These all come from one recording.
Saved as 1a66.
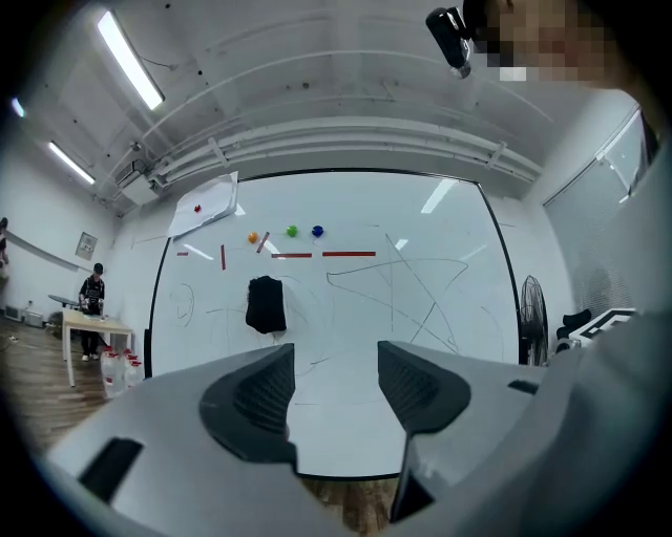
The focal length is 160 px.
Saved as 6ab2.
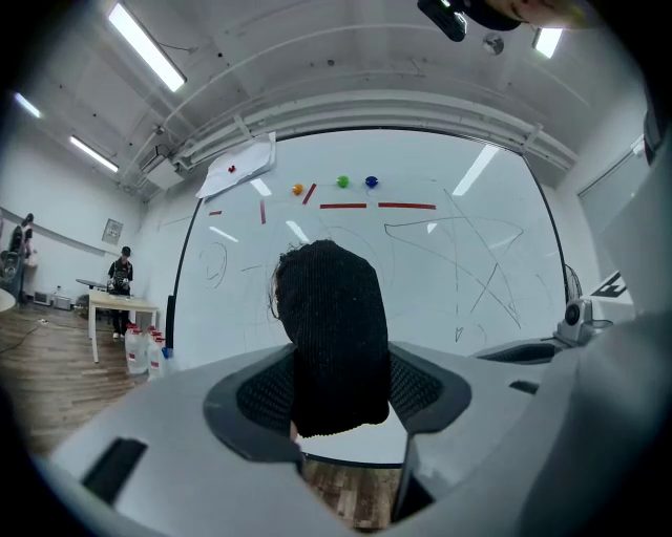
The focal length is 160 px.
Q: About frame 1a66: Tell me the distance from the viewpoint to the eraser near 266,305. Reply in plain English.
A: Close to 30.1 cm.
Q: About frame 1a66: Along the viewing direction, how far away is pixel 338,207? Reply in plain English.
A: 43.1 cm or so.
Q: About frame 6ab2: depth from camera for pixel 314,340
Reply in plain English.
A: Approximately 8.1 cm.
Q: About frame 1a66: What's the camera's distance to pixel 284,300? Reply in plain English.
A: The depth is 35.5 cm.
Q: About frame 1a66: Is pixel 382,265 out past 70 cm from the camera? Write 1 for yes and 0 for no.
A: 0
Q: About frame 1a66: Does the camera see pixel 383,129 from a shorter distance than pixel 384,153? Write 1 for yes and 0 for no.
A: 1
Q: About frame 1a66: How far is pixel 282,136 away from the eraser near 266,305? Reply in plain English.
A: 163.4 cm
